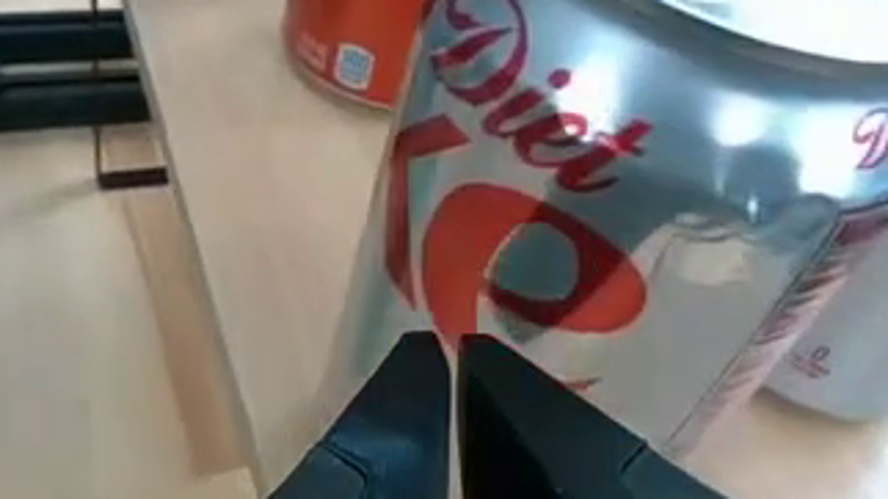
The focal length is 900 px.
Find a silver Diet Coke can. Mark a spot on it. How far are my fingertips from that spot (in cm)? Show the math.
Where the fingertips would meet: pixel (470, 378), depth: about 10.9 cm
Silver Diet Coke can: pixel (693, 153), depth: about 9.5 cm
Forward = object depth - fingertip depth = 9.5 - 10.9 = -1.4 cm
Right of the fingertips: about 2.2 cm
Down from the fingertips: about -2.6 cm
Distance = sqrt(forward^2 + right^2 + down^2) = sqrt((-1.4)^2 + 2.2^2 + (-2.6)^2) = 3.7 cm
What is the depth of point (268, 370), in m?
0.19
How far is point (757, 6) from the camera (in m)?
0.09
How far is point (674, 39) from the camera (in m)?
0.09
